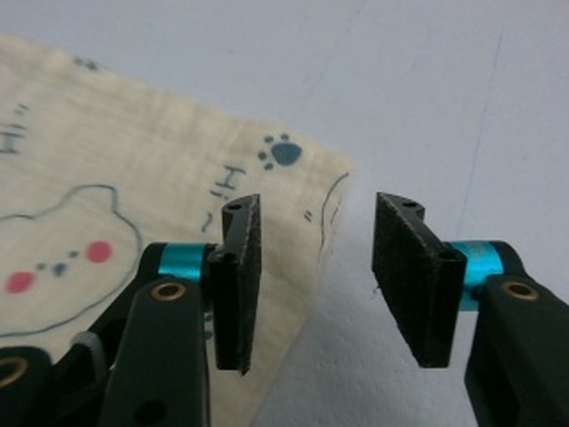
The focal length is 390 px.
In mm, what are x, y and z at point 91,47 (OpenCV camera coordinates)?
(-89, -77, 175)

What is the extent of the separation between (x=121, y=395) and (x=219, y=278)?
2.7 centimetres

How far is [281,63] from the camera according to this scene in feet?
0.57

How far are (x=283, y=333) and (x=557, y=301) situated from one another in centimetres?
7.1

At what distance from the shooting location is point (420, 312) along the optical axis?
75mm

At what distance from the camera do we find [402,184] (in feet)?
0.47

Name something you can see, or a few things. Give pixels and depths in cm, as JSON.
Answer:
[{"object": "cloth", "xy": [82, 178], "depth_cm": 13.9}]

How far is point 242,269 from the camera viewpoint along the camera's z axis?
0.07 meters

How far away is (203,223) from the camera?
13.2cm

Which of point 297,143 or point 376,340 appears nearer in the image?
point 376,340

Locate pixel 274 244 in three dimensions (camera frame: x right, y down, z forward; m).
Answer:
(-0.003, 0.010, 0.130)

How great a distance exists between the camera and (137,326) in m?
0.06

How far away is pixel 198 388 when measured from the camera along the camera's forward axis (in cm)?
4.9

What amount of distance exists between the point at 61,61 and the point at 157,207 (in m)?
0.09

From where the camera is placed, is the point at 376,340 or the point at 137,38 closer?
the point at 376,340

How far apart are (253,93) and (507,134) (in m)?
0.11

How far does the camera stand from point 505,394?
0.202 feet
